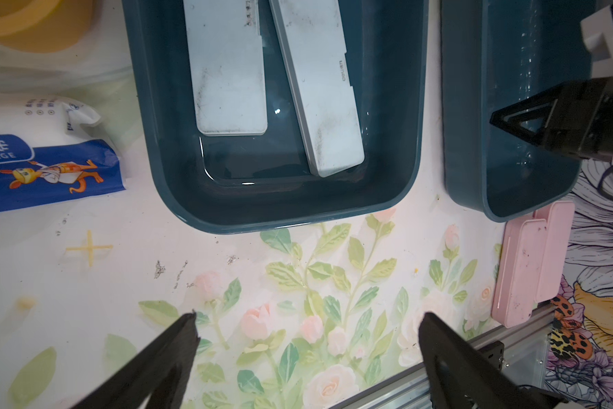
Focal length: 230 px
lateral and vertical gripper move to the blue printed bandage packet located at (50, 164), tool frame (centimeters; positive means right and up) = -19.7, 3.0
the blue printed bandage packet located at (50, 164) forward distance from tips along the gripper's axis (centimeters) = 10.4
